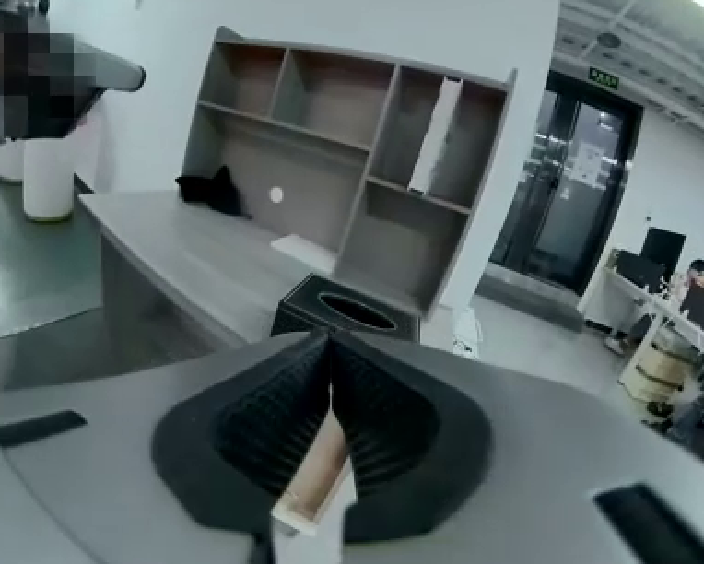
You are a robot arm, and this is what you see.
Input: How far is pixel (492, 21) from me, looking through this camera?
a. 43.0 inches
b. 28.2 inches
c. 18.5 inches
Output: c
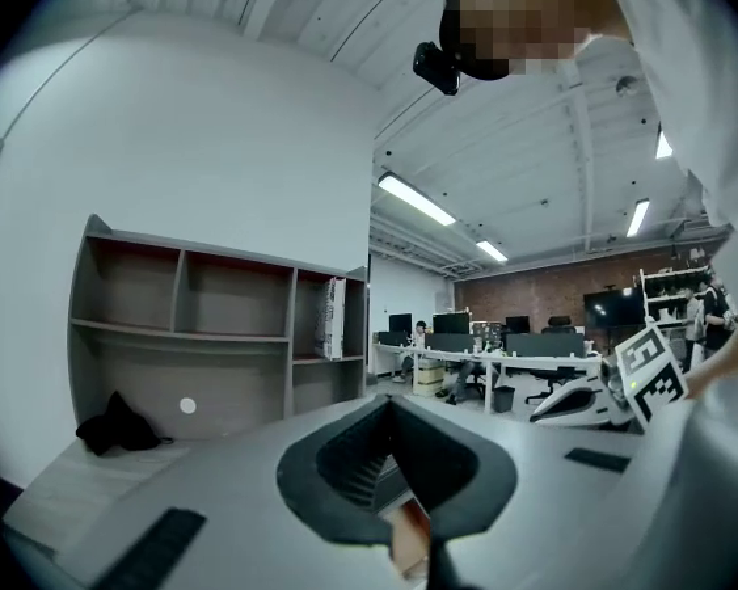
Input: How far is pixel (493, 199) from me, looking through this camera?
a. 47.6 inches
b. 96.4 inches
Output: b
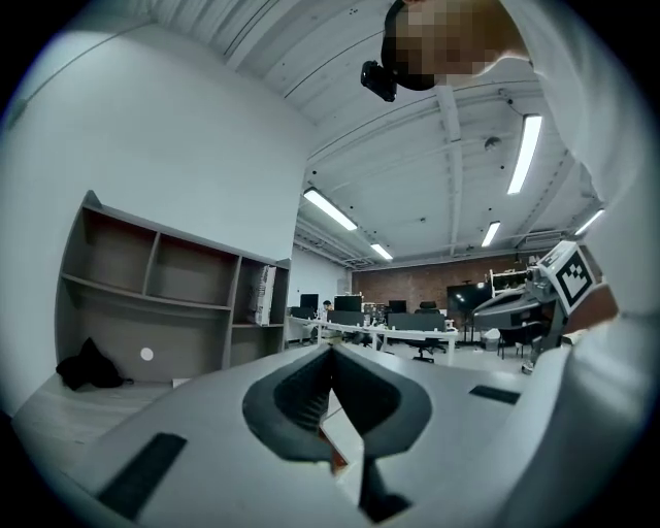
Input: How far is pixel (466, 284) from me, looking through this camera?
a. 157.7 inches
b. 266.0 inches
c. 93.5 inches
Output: a
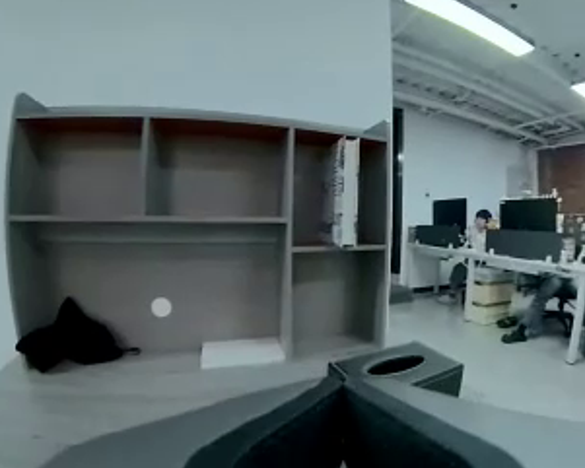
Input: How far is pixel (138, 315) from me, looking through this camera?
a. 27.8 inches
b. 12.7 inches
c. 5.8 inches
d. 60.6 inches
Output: a
